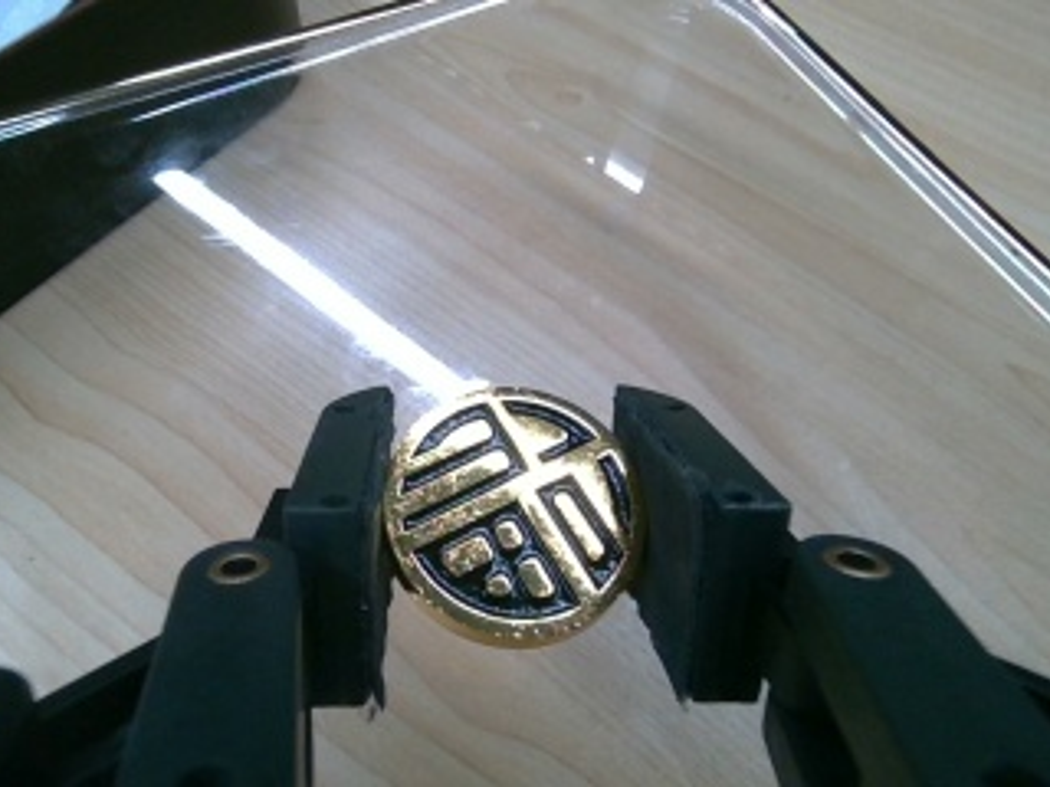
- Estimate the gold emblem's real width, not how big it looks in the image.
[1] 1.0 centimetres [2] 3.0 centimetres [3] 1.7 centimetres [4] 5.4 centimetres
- [2]
